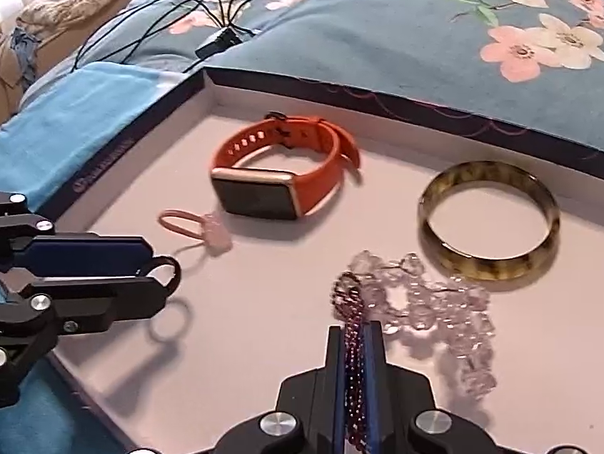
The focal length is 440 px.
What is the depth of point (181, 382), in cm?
15.6
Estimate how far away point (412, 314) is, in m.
0.152
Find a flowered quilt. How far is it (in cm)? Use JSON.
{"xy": [599, 15], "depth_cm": 47.4}
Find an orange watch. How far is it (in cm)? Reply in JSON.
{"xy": [250, 192], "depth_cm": 19.3}
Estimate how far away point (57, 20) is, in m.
1.544
